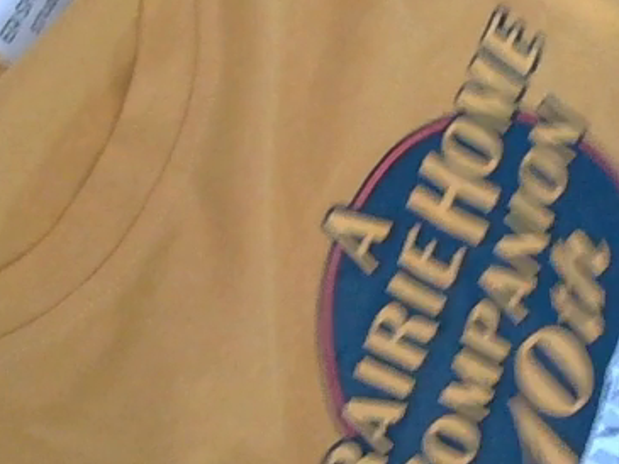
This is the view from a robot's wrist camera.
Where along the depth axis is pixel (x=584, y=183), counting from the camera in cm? 26.7 centimetres.
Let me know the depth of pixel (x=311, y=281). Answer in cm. 21.2 centimetres.
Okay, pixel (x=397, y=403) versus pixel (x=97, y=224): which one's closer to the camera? Pixel (x=97, y=224).
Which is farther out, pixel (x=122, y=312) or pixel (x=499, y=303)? Pixel (x=499, y=303).
